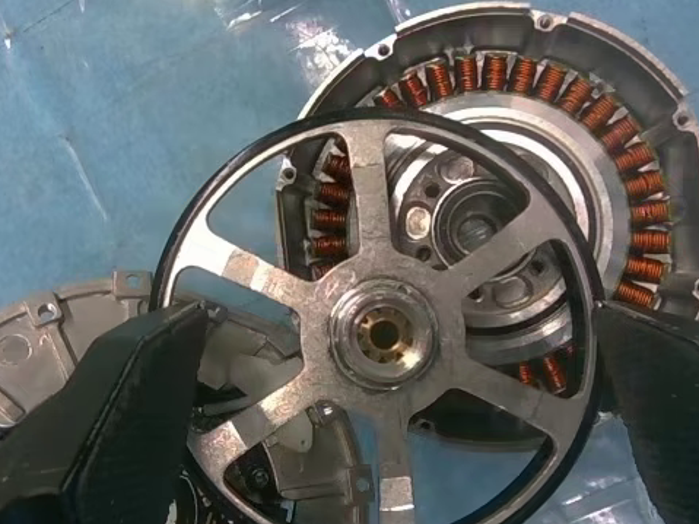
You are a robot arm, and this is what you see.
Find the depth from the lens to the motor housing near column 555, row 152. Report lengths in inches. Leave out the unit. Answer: 4.8
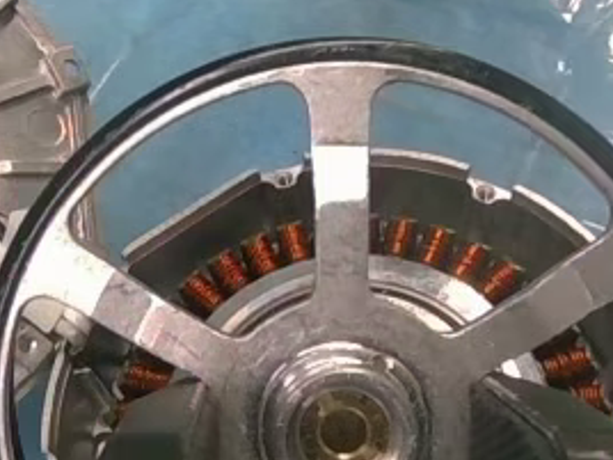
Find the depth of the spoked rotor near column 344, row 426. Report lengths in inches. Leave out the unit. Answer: 3.8
